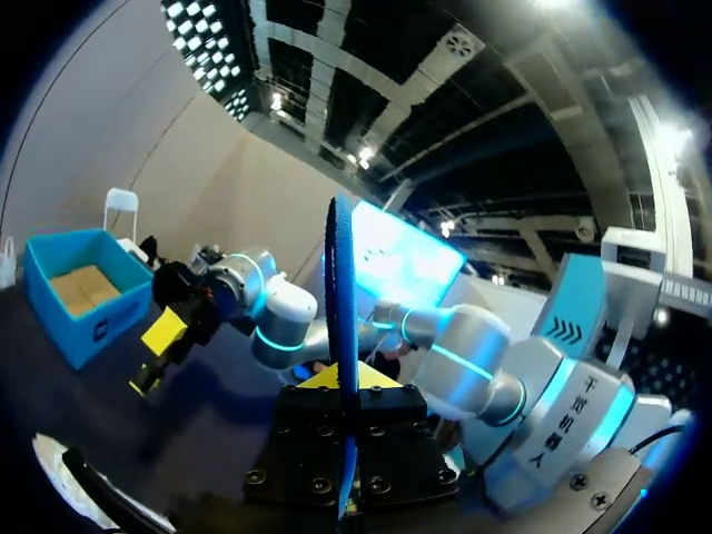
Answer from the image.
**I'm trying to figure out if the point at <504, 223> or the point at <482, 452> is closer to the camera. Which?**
The point at <482, 452>.

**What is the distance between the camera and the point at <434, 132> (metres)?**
5.6 meters.

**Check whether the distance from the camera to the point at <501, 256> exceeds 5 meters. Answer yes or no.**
Yes.

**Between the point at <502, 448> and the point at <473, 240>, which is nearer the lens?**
The point at <502, 448>.

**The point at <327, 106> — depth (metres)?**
6.3 meters.

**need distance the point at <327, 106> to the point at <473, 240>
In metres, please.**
7.3 meters.

